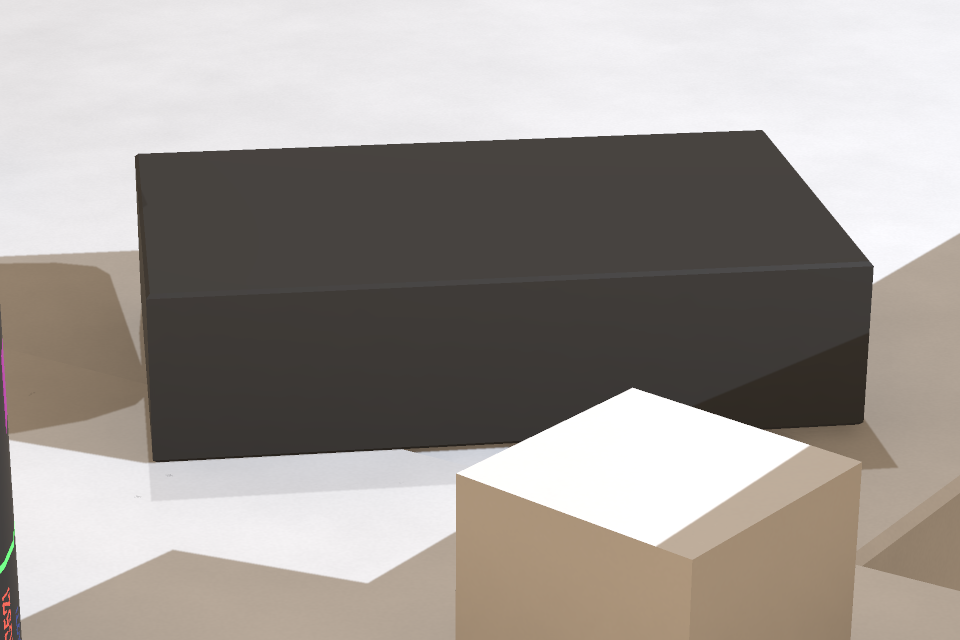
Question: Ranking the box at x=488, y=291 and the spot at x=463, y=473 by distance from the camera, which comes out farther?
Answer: The box at x=488, y=291

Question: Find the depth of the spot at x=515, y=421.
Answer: Around 529 mm

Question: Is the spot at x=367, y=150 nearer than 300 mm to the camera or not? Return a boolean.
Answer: False

